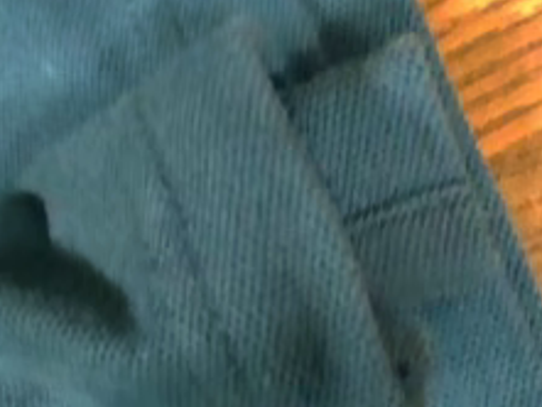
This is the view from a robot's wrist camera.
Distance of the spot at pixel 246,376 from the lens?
~4.4 inches

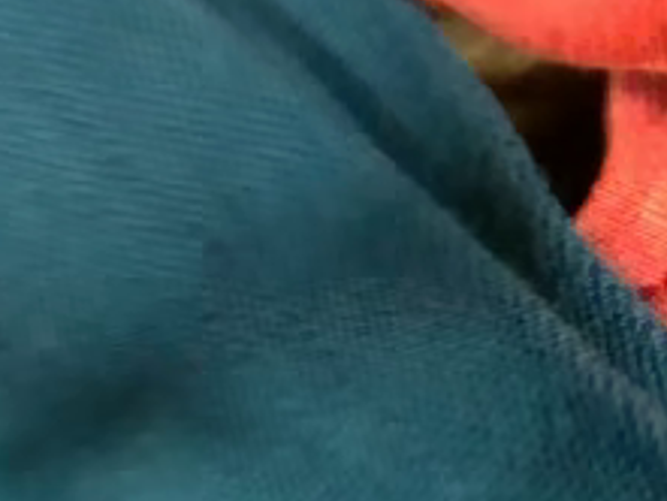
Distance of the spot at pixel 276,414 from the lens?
~3.9 inches

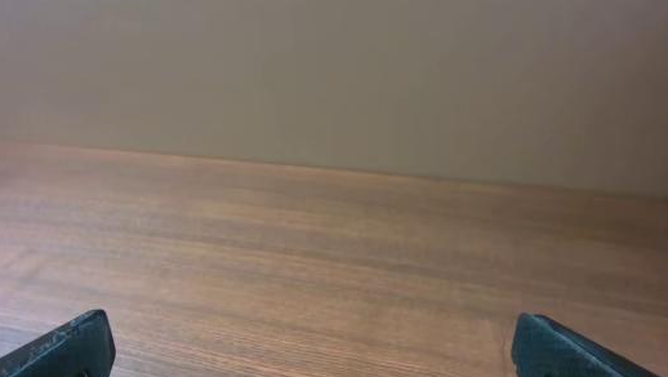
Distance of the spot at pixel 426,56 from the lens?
~21.2 inches

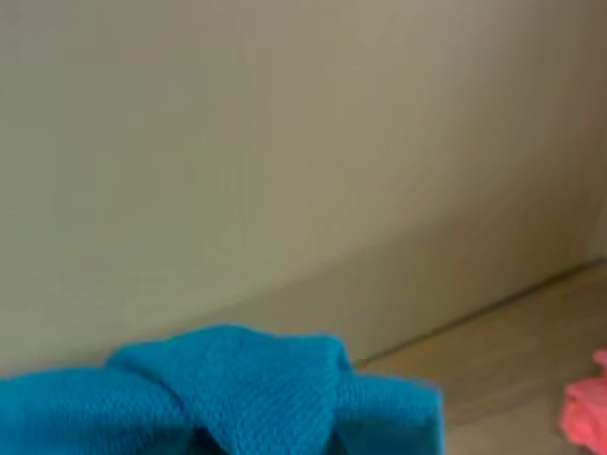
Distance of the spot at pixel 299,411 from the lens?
~2.9 inches

